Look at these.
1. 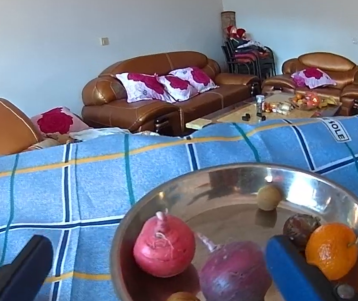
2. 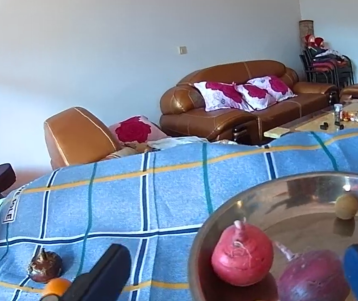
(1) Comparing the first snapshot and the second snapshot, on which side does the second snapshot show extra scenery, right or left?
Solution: Left.
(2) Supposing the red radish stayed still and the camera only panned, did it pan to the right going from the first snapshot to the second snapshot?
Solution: No.
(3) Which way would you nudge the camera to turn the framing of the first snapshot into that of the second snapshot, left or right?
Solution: Left.
